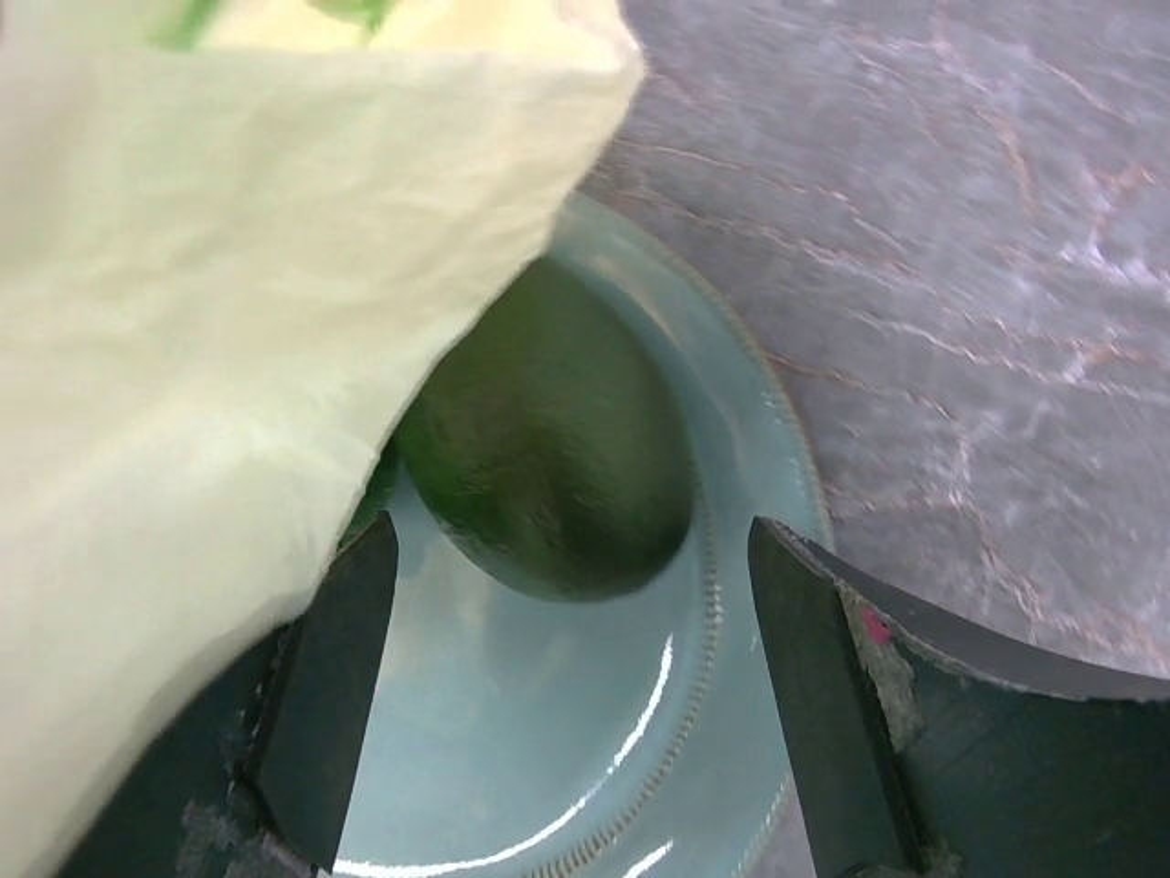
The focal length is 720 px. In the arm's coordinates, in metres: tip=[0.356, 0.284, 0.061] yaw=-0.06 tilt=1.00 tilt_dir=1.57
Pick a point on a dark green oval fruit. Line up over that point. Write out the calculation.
Dark green oval fruit: at (540, 460)
Spot straight below the gripper: (572, 540)
Gap right in the image ≈ -0.005 m
Gap up in the image ≈ 0.015 m
Image right, in the arm's axes = (cos(yaw), sin(yaw)) = (cos(-0.06), sin(-0.06)) = (0.998, -0.060)
Image up, in the arm's axes = (-sin(yaw), cos(yaw)) = (0.060, 0.998)
Move = gap right · image right + gap up · image up = -0.005 · (0.998, -0.060) + 0.015 · (0.060, 0.998) = (-0.004, 0.015) m
New position = tip + move = (0.356, 0.284) + (-0.004, 0.015) = (0.352, 0.299) m
Distance to move = √((-0.004)² + 0.015²) = 0.016 m
Lined up before moving (within 0.02 m)? 0.016 < 0.02, so yes
